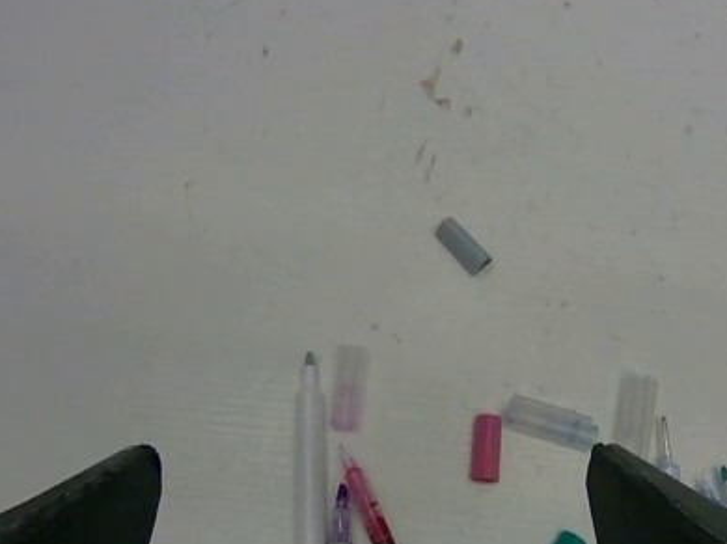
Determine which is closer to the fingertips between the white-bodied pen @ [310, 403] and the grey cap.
The white-bodied pen.
